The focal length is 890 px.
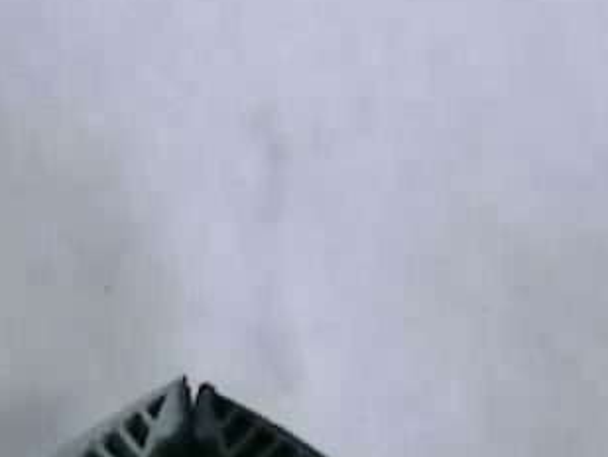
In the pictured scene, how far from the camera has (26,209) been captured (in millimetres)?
128

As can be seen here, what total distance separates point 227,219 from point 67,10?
0.126ft

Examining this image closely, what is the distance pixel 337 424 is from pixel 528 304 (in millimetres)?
36

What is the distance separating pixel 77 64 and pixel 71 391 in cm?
4.8

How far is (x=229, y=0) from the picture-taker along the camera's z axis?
135mm

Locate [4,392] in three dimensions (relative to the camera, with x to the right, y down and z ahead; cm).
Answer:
(-4.4, 2.4, 12.7)

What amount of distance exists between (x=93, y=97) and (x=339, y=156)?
38 millimetres

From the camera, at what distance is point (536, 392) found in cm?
14.4

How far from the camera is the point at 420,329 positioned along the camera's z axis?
140 mm

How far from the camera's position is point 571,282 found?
0.15 m

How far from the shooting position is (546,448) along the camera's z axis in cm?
14.4

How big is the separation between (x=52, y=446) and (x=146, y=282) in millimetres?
28

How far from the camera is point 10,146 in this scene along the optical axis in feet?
0.42

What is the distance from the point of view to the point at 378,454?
139 millimetres

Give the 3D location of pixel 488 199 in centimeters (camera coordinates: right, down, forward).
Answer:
(2.9, -0.4, 14.3)

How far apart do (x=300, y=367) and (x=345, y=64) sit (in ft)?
0.15

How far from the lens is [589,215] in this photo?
0.482 feet

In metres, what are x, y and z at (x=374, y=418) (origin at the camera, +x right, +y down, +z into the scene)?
(0.011, 0.029, 0.139)
